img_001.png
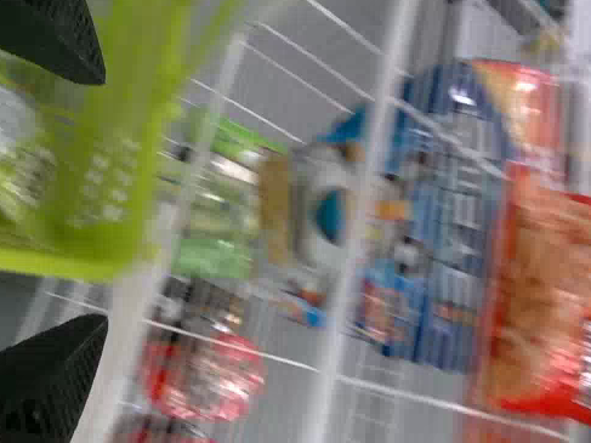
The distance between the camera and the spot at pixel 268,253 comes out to 484 mm.
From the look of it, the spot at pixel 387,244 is 408 mm from the camera.
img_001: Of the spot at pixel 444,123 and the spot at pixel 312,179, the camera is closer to the spot at pixel 444,123.
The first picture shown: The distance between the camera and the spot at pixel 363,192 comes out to 258 mm.
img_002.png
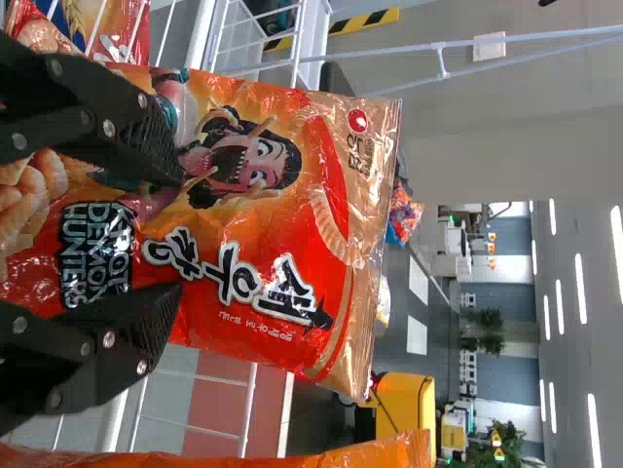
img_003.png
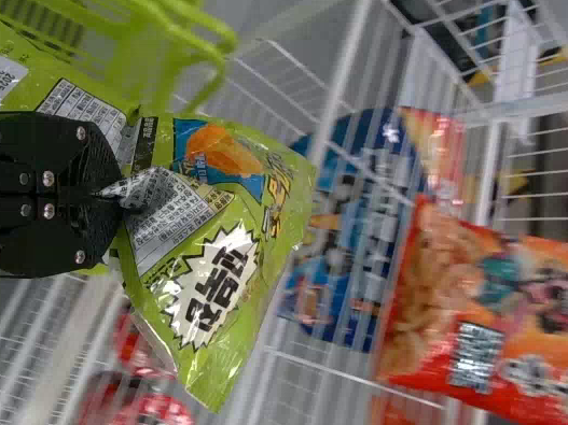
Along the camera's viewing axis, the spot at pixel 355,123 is 483 mm out.
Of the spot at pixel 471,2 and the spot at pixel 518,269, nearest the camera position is the spot at pixel 518,269.
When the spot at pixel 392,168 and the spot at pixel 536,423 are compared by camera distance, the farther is the spot at pixel 392,168.
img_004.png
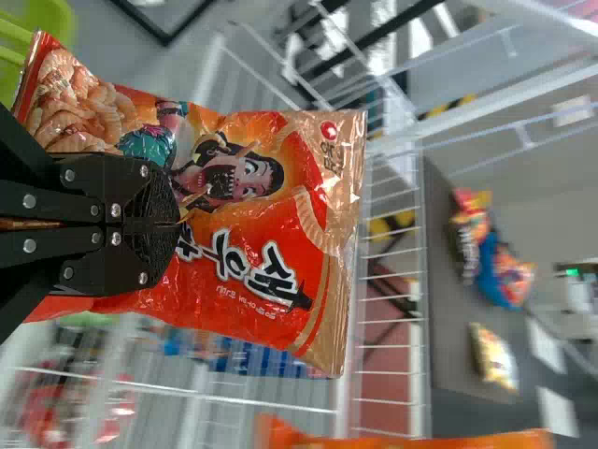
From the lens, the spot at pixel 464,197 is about 1394 mm away.
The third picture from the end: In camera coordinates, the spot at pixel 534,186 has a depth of 1810 mm.
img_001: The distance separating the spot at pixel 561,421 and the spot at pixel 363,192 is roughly 253 mm.
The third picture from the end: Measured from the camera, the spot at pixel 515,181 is 1783 mm away.
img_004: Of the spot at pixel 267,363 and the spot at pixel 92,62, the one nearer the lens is the spot at pixel 267,363.
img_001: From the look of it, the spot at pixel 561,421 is 361 mm from the camera.
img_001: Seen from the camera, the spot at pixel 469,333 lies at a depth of 376 mm.
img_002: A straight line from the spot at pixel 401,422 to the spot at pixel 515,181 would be 1991 mm long.
